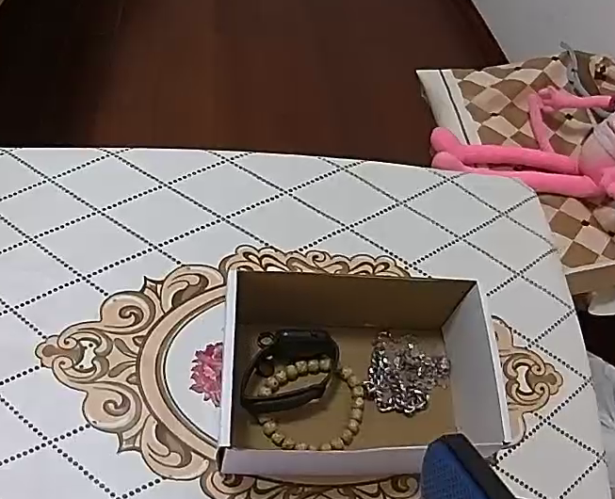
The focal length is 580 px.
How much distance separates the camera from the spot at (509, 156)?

90.4 cm

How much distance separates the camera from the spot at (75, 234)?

45.1 cm

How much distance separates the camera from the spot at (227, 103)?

122.8 cm

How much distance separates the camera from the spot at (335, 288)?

39.7 cm

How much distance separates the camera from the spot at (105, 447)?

35.7 cm

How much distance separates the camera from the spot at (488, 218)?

53.3 cm

